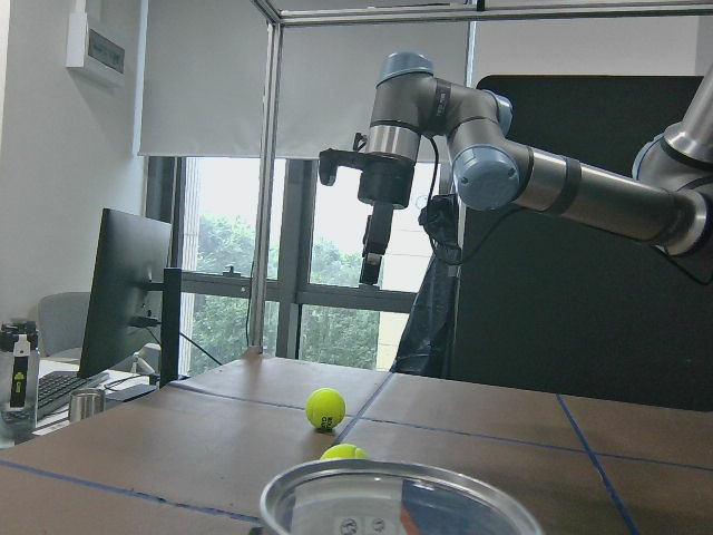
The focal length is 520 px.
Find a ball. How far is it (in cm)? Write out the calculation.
Location: (325, 409)
Endpoints: (311, 422), (340, 393)
Span in the image = sqrt((340 - 311)^2 + (422 - 393)^2) = 41 px
Physical span ≈ 6.7 cm
Depth = focal length * physical span / span in the image = 520 * 6.7 / 41 = 85.0 cm
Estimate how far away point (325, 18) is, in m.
1.361
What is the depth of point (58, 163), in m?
2.310
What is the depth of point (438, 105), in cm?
67.4
